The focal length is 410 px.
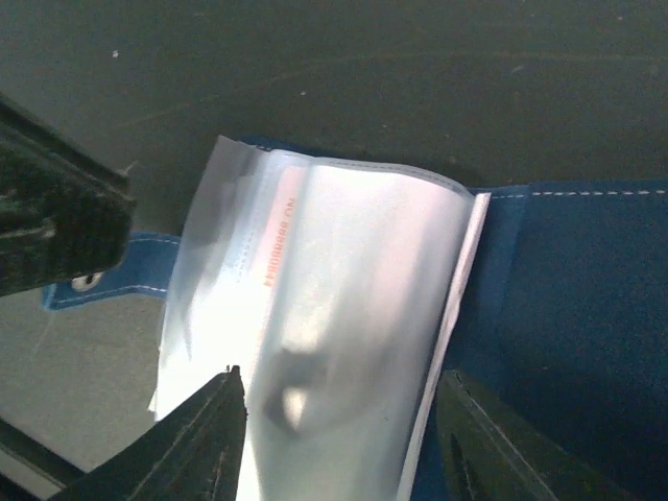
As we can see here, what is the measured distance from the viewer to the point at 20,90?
162mm

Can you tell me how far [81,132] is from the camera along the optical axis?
15.6cm

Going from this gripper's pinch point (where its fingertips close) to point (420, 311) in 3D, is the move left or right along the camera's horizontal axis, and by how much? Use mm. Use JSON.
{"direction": "right", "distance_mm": 22}

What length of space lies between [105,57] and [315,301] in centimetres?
13.0

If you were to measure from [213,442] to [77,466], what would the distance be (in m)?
0.100

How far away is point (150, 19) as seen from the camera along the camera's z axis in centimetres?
15.7

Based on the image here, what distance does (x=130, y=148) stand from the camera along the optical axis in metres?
0.152

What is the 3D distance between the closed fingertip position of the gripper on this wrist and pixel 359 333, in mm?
19

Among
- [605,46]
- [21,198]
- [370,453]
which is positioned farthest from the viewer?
[605,46]

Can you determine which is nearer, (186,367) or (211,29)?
(186,367)

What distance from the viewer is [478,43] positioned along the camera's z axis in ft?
0.447

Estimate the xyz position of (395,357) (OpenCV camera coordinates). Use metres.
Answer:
(0.018, 0.028, 0.110)

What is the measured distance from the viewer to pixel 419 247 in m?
0.110

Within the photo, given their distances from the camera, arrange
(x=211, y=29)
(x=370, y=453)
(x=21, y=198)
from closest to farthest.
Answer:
(x=21, y=198) < (x=370, y=453) < (x=211, y=29)

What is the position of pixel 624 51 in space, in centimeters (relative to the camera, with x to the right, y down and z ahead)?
(9.4, -6.4, 12.9)

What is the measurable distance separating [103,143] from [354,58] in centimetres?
9.9

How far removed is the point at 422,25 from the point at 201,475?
0.147m

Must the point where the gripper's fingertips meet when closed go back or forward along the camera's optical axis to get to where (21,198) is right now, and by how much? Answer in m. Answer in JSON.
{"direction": "back", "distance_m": 0.025}

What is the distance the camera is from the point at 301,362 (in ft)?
0.374

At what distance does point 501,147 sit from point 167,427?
122 millimetres

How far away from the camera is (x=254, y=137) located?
0.144m

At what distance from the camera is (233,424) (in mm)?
92

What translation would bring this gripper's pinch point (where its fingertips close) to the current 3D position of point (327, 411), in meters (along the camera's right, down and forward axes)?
(-0.003, 0.011, 0.018)

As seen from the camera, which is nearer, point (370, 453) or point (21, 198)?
point (21, 198)

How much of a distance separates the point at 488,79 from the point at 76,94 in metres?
0.154

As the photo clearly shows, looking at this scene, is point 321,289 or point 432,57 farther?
point 432,57

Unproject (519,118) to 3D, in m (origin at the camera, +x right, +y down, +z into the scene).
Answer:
(0.062, -0.043, 0.132)
